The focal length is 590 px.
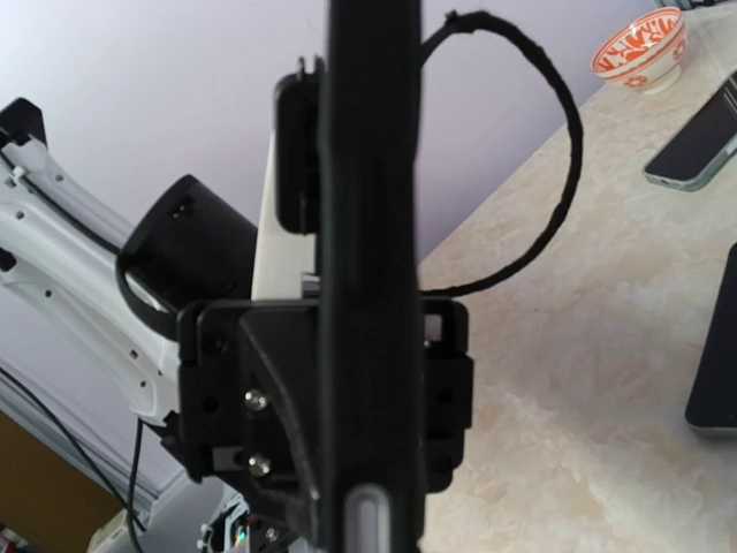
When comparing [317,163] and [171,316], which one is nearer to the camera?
[317,163]

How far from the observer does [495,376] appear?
1.490 feet

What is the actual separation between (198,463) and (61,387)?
0.637m

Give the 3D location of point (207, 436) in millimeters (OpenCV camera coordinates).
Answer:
(-52, 53, 190)

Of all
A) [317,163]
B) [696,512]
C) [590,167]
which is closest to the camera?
[317,163]

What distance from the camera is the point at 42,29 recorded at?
60.0 cm

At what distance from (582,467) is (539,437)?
1.86 inches

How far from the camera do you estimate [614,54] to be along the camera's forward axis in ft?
2.054

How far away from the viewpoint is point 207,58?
648mm

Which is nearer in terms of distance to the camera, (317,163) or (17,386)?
(317,163)

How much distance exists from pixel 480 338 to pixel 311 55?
39.0 centimetres

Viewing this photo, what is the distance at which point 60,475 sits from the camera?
141.3 cm

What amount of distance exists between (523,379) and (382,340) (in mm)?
354

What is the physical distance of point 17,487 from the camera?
1.384 metres

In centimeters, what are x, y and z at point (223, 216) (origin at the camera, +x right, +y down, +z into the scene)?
(-6.4, -2.8, 26.7)

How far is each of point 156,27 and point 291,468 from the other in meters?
0.612

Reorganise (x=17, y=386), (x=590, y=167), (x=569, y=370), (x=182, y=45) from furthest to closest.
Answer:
1. (x=17, y=386)
2. (x=182, y=45)
3. (x=590, y=167)
4. (x=569, y=370)

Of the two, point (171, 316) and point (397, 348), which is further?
point (171, 316)

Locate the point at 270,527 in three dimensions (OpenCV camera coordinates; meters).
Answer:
(-0.084, 0.226, 0.504)

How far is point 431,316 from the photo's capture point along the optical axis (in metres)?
0.206

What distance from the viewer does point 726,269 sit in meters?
0.337

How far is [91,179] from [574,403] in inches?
23.01

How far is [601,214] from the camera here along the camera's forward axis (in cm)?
50.3
